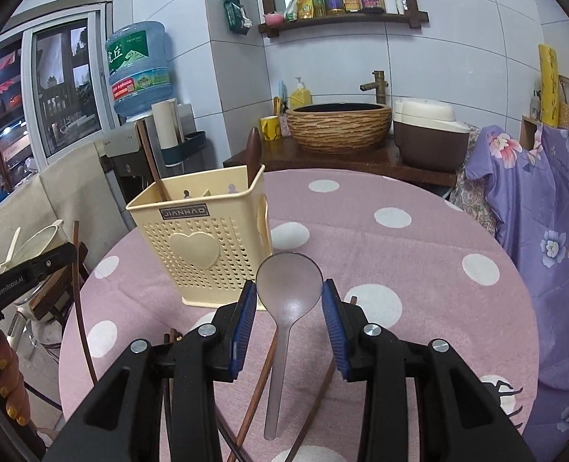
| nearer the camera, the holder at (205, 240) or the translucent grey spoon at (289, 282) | translucent grey spoon |
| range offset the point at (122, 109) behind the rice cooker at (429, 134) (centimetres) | 18 |
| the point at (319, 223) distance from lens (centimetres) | 40 |
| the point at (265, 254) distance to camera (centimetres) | 24 |
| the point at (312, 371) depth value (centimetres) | 20 |
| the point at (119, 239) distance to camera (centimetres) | 91 |
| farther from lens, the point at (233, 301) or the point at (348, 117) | point at (348, 117) |
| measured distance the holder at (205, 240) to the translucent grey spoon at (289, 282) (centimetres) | 12 |
